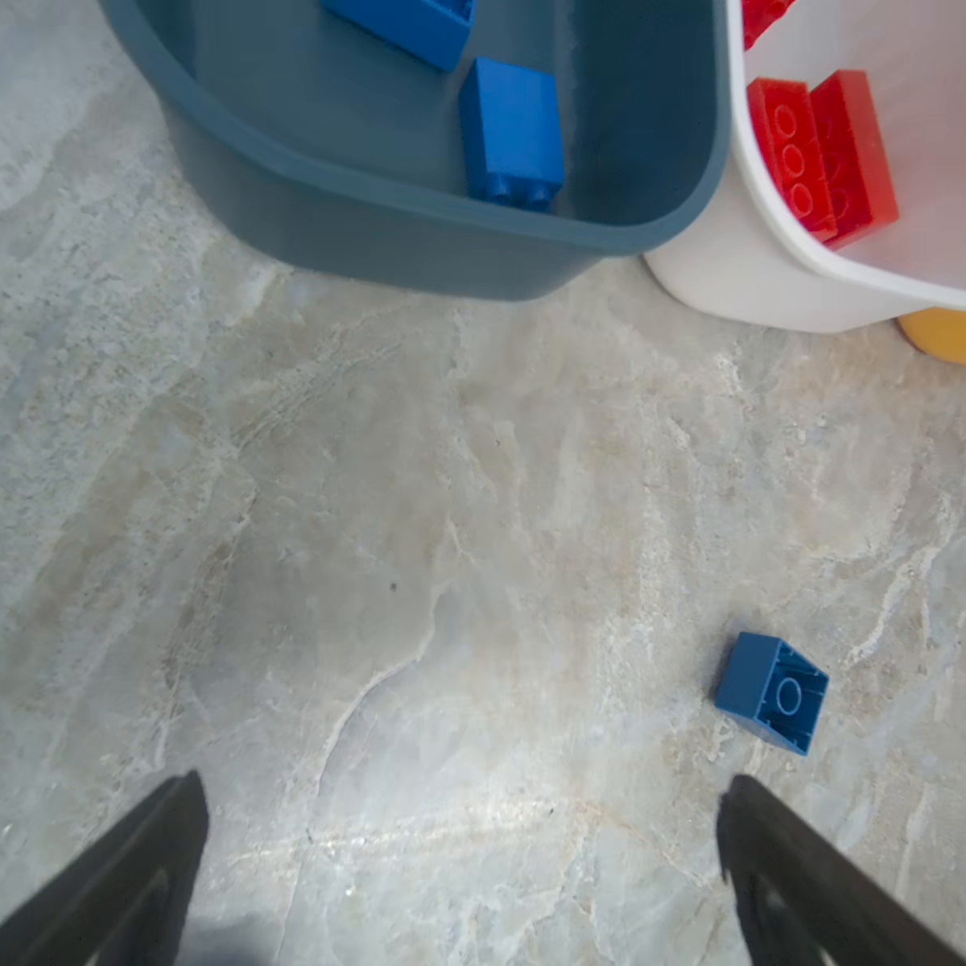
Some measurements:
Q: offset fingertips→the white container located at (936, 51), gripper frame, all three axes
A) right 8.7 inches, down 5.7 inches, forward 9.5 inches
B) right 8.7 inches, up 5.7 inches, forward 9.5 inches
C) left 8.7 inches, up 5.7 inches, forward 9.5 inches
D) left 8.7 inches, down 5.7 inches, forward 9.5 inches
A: B
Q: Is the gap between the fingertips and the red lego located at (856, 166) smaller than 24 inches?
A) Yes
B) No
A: A
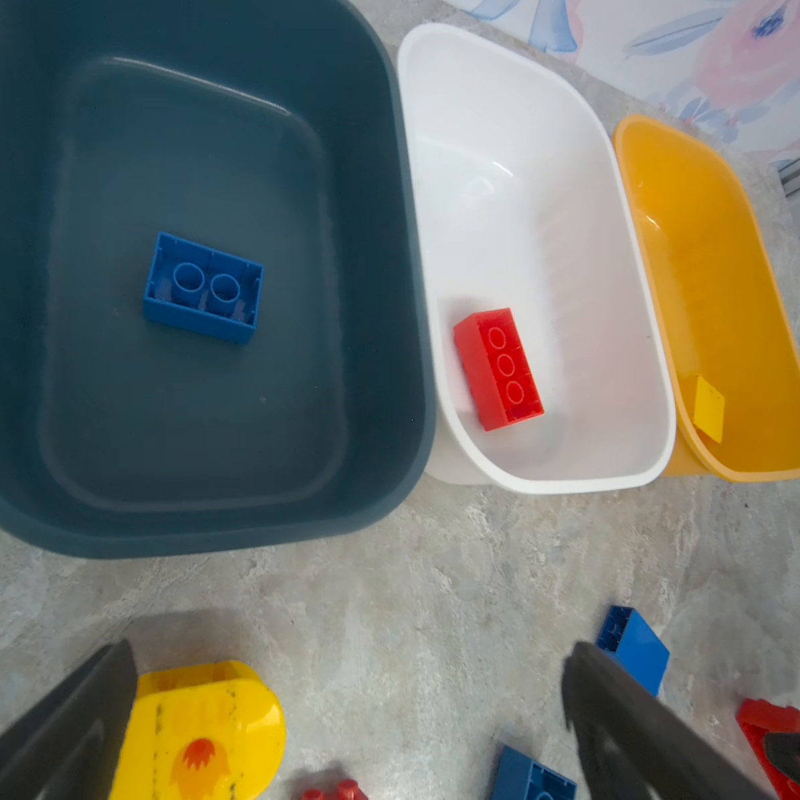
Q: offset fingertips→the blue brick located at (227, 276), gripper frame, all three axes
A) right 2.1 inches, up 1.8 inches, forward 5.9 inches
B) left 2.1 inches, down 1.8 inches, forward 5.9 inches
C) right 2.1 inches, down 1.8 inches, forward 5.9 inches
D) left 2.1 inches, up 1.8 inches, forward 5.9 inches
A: D
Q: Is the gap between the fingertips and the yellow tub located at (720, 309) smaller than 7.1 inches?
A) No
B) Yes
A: A
